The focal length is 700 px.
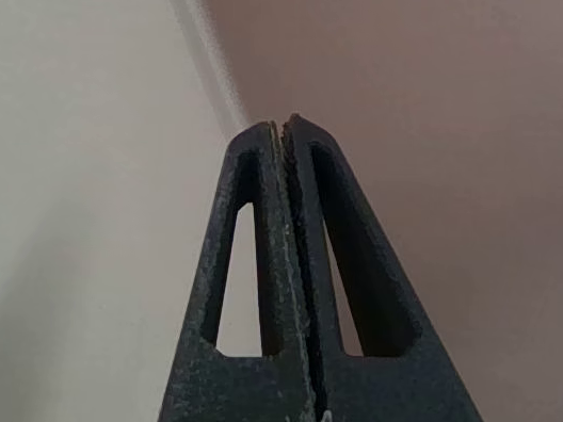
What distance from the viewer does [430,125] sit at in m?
0.49

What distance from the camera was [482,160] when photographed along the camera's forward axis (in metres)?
0.50

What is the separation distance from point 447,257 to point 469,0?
0.741 ft

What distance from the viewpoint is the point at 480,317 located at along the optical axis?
62.1 cm

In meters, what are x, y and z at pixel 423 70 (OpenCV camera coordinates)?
(0.091, -0.092, 0.458)

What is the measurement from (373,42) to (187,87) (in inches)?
5.06

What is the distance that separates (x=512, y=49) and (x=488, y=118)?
5.4cm

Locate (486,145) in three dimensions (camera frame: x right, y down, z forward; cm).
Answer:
(14.0, -4.6, 49.2)

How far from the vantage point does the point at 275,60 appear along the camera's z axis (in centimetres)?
46.6

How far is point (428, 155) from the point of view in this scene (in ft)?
1.66

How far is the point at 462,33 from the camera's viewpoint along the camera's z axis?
1.425 feet

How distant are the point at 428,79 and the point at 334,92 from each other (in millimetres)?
62

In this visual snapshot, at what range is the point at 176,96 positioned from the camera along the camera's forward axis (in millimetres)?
384

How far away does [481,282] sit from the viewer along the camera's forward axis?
59.0cm

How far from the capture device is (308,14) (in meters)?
0.44

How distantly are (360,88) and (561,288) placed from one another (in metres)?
0.24

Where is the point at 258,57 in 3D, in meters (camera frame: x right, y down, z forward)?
(-0.016, -0.104, 0.466)
